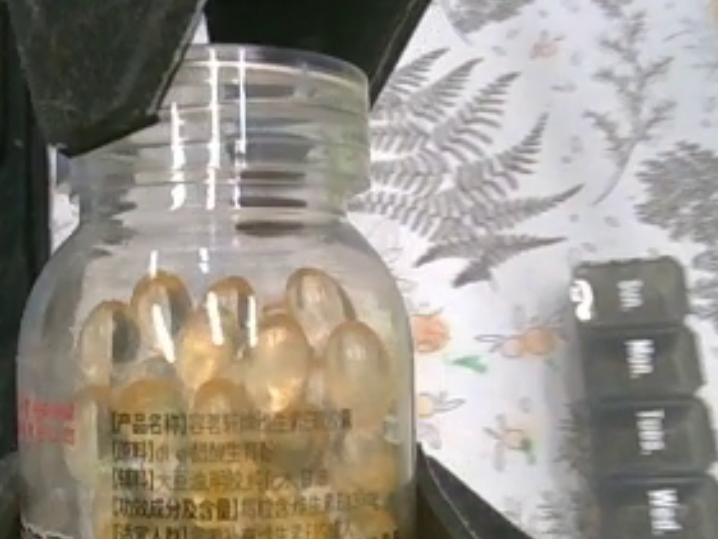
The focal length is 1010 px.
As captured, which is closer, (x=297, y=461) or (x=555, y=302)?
(x=297, y=461)

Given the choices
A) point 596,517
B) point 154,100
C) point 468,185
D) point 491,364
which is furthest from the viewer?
point 468,185

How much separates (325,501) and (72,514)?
0.092 feet

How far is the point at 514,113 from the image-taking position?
0.47 m

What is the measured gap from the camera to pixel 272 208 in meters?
0.12

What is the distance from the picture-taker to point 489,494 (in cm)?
36.4

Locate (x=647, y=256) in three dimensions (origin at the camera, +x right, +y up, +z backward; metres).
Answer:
(0.113, 0.004, -0.414)

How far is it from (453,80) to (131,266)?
1.267ft

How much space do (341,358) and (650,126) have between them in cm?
36.8

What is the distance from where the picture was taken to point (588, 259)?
0.42 metres

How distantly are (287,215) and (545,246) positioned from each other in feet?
1.04

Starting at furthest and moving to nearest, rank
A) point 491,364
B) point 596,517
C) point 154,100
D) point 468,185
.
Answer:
1. point 468,185
2. point 491,364
3. point 596,517
4. point 154,100

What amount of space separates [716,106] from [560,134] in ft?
0.21

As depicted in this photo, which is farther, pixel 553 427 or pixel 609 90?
pixel 609 90

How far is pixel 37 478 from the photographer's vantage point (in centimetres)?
11.2

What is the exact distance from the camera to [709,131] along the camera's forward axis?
44.6 cm

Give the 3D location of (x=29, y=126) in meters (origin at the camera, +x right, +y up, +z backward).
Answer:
(-0.169, 0.074, -0.506)

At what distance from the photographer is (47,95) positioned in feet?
0.35

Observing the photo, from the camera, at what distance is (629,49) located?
1.570 ft

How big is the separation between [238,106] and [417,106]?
36.9 cm

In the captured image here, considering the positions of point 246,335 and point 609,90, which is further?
point 609,90

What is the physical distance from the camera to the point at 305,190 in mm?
117

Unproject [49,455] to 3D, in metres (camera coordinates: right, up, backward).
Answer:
(-0.035, -0.021, -0.110)
